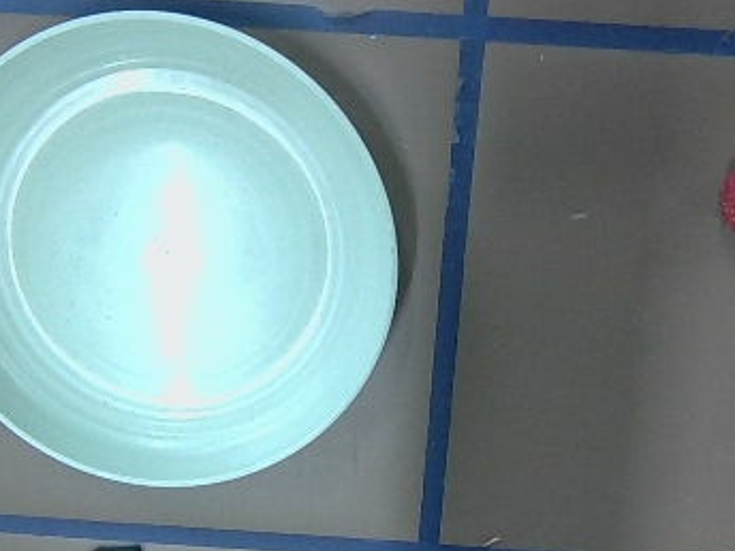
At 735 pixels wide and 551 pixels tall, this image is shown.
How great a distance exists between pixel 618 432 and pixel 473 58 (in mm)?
175

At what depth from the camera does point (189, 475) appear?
42.6 cm

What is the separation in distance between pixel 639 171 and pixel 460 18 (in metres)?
0.096

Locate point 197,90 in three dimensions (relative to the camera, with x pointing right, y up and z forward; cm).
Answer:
(-6.7, 7.3, 40.0)

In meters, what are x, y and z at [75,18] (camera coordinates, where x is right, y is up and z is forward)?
(-0.116, 0.103, 0.405)

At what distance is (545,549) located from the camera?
45.6 centimetres

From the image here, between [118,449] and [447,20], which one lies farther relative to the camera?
[118,449]

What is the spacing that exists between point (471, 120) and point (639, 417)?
0.495ft

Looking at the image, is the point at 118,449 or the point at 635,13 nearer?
the point at 635,13

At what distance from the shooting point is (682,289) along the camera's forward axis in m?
0.423

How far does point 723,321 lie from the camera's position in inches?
16.77

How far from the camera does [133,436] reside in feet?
1.422

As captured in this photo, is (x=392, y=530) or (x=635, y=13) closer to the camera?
(x=635, y=13)

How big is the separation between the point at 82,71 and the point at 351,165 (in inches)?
4.40

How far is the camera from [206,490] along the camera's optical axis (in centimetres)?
45.4

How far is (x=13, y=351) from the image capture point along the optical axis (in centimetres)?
42.7

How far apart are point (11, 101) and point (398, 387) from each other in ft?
0.649

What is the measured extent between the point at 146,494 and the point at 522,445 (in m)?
0.173

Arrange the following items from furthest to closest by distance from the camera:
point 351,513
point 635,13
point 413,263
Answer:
point 351,513 > point 413,263 > point 635,13

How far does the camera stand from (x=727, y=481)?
444 millimetres

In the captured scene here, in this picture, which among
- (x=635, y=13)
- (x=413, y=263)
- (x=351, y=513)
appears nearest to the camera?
(x=635, y=13)

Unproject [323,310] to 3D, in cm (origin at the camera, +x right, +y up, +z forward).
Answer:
(-1.8, -1.5, 42.0)

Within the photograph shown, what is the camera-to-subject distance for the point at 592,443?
44.2cm
